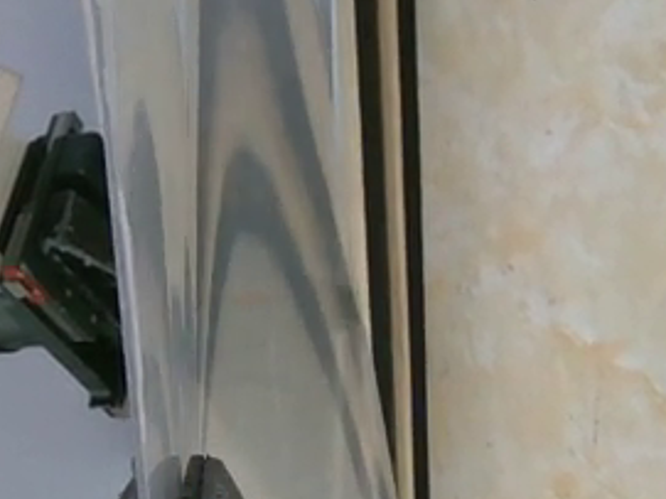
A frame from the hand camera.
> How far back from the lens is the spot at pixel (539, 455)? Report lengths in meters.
Approximately 0.351 meters.
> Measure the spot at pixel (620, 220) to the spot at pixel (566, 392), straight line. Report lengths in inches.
Approximately 2.4 inches.
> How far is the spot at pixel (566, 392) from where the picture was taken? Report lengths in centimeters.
Approximately 33.1 centimeters.
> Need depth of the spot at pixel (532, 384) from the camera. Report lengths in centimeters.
Approximately 34.9 centimeters.
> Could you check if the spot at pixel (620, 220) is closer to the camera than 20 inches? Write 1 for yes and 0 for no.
1
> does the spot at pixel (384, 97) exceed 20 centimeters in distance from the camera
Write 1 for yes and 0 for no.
1
